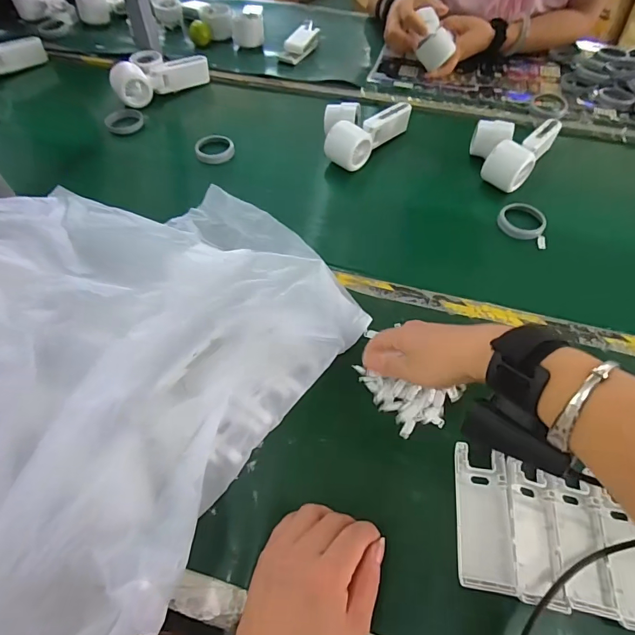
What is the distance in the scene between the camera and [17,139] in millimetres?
925

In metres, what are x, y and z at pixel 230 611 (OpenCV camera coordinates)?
(-0.063, 0.213, 0.299)

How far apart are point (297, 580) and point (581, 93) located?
34.97 inches

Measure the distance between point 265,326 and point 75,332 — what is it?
16.6 cm

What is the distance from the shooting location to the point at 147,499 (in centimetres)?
31.5

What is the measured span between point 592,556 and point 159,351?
0.392m

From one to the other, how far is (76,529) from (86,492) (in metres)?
0.027

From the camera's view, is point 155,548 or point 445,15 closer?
point 155,548

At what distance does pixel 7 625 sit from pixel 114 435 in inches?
5.02

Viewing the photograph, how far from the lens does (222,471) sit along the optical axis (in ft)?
1.142

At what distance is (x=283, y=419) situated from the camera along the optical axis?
37.2cm

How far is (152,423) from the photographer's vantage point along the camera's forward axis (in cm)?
34.9

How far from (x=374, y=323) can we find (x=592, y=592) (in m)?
0.279

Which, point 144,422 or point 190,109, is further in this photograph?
point 190,109

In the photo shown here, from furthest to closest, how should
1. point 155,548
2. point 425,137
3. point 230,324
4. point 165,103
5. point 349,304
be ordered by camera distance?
point 165,103
point 425,137
point 349,304
point 230,324
point 155,548

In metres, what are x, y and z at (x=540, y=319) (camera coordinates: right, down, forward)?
(0.247, 0.003, 0.459)

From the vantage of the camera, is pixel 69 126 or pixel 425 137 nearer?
pixel 425 137

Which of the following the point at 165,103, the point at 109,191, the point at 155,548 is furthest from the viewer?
the point at 109,191

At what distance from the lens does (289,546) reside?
0.283 metres

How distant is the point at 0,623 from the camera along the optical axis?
25.1 cm

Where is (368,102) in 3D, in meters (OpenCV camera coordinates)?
(0.090, -0.381, 0.732)

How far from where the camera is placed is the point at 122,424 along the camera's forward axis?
0.345m

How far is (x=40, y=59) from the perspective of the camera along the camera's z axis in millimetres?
824
